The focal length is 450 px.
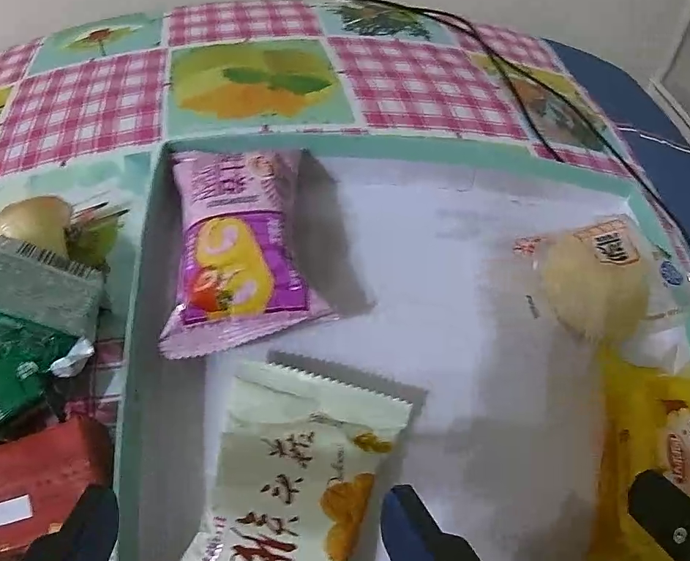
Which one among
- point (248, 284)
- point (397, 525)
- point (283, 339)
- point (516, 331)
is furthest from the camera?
point (516, 331)

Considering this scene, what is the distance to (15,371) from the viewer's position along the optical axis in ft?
0.429

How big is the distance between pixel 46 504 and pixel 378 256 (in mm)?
172

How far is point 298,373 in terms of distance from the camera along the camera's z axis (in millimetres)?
158

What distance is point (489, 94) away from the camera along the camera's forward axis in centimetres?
31.4

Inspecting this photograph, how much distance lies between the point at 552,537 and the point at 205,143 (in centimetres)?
23.3

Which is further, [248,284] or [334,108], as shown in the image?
[334,108]

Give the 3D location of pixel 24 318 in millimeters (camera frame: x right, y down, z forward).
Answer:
(-101, 8, 117)

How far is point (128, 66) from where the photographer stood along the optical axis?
280 mm

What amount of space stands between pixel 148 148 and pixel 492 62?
28.9 centimetres

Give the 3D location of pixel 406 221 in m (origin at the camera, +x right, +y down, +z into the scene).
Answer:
(0.031, -0.030, 0.226)

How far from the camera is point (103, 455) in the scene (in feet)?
0.413

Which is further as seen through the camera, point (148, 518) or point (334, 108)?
point (334, 108)

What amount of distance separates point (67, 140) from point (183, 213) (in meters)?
0.122

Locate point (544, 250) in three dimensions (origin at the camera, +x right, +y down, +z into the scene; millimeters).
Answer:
(96, -18, 200)

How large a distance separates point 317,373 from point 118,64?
27.6 centimetres

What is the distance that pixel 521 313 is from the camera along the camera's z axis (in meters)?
0.207

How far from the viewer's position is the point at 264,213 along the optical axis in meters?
0.166

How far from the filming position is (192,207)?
0.560ft

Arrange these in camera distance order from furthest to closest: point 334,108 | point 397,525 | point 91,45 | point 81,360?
point 91,45 → point 334,108 → point 81,360 → point 397,525

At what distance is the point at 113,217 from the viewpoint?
8.15 inches

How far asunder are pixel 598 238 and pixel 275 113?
0.189 meters

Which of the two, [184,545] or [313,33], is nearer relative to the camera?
[184,545]
